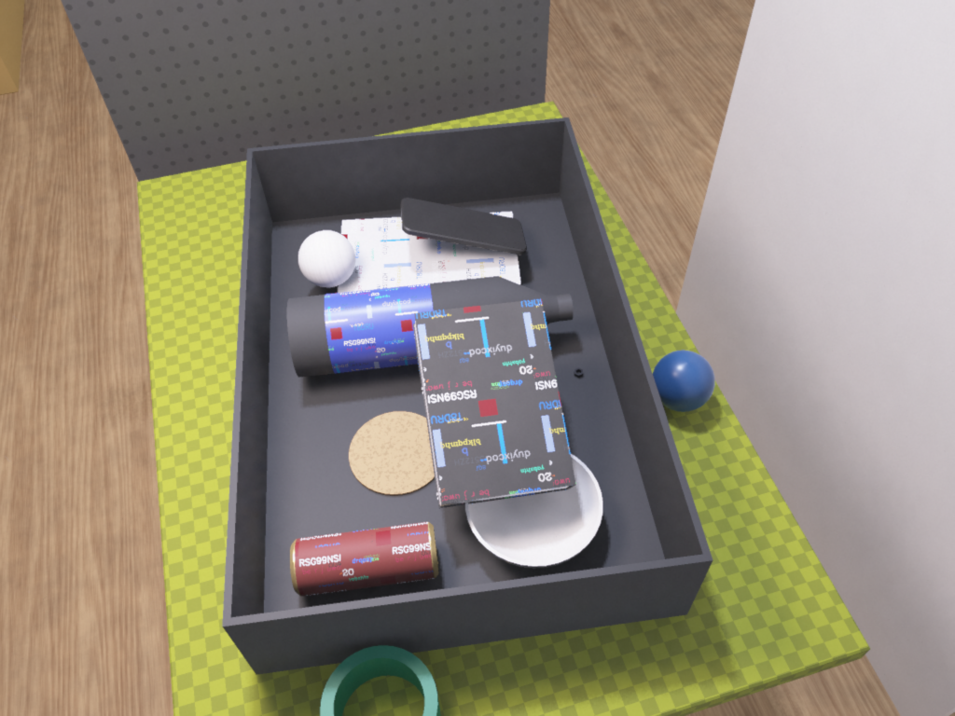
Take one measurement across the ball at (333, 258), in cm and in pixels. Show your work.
Real span ≈ 6.4 cm
Edge pixels: (298, 258), (354, 258)
Span in pixels = 354 − 298 = 56 px
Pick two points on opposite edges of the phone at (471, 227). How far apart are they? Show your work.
Real span ≈ 15.2 cm
Edge pixels: (401, 215), (523, 237)
Span in pixels = √((523 − 401)² + (237 − 215)²) = 124 px
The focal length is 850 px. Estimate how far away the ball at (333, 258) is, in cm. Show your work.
Distance from the camera = focal length × real span / span in pixels = 850 × 6.4 / 56 = 97.1 cm
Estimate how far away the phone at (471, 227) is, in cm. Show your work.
Distance from the camera = focal length × real span / span in pixels = 850 × 15.2 / 124 = 104.2 cm
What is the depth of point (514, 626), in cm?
76.0
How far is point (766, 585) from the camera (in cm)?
81.1
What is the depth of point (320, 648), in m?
0.738
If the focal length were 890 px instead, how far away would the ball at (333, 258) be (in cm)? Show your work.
Distance from the camera = focal length × real span / span in pixels = 890 × 6.4 / 56 = 101.7 cm
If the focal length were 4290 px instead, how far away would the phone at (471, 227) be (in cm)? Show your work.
Distance from the camera = focal length × real span / span in pixels = 4290 × 15.2 / 124 = 525.9 cm
